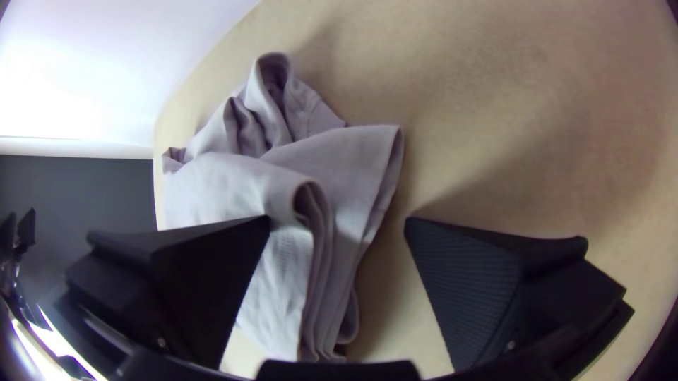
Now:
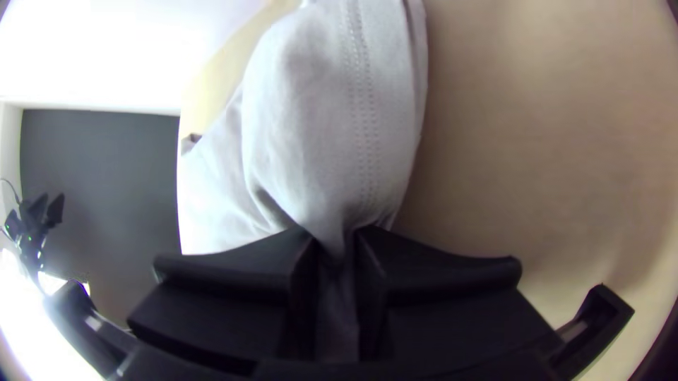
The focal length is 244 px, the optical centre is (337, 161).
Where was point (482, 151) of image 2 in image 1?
[449, 62]
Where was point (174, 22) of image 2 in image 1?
[161, 41]
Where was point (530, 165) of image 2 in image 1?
[486, 60]
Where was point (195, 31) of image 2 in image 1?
[180, 50]
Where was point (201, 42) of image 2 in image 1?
[185, 62]
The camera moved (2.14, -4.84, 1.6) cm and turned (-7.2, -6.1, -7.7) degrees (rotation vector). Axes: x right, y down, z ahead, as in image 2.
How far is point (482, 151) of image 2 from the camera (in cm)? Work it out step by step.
Match in image 1: (449, 62)
Lens distortion: too large to triangulate
Depth ~ 7.4 cm
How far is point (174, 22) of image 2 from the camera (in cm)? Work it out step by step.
Match in image 1: (161, 41)
Lens distortion: too large to triangulate
Depth ~ 23.6 cm
